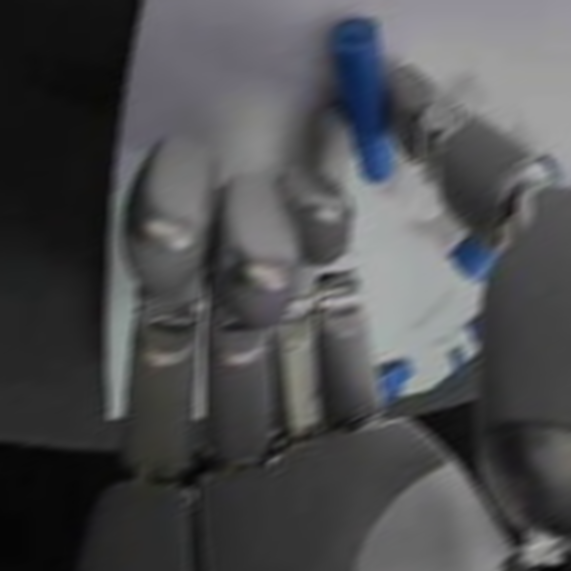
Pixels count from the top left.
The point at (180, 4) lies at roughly 8.8cm from the camera.
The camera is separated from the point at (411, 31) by 9.9cm.
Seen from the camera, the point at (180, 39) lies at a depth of 9.5cm.
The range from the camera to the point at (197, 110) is 11.3cm.
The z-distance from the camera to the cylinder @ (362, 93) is 10.4cm.
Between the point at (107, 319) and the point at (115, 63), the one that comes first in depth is the point at (115, 63).
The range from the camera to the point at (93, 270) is 17.4cm.
